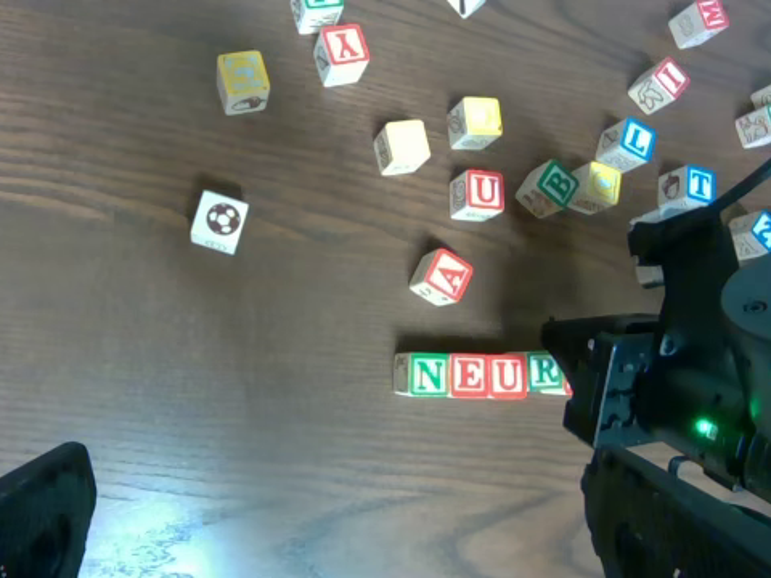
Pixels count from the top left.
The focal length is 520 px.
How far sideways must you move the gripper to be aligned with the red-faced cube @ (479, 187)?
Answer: For the fingers to line up with the red-faced cube @ (479, 187), the hand should shift 10.8cm to the right.
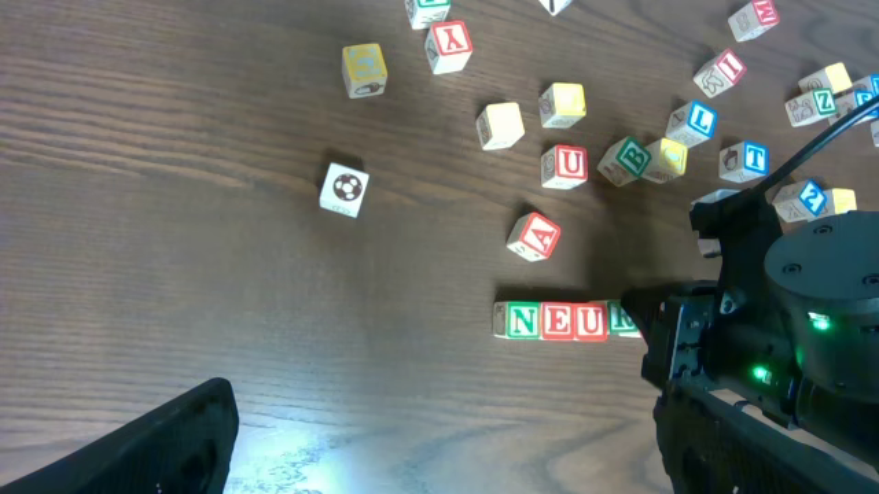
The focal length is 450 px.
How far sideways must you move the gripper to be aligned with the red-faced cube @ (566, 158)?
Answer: For the fingers to line up with the red-faced cube @ (566, 158), the hand should shift 10.8cm to the right.
